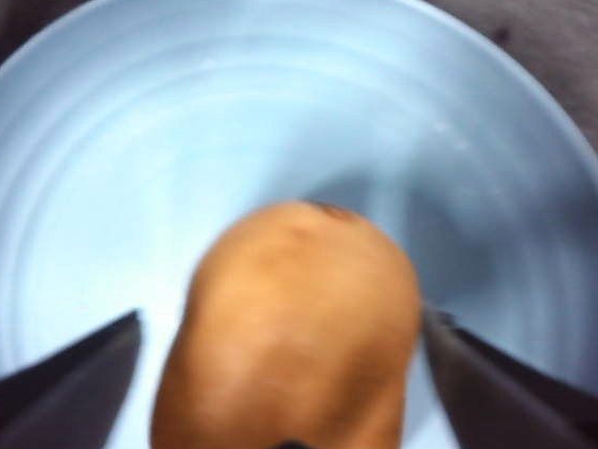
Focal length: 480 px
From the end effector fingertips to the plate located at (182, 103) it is 7cm.
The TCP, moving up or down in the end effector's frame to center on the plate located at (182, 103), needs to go 6cm up.
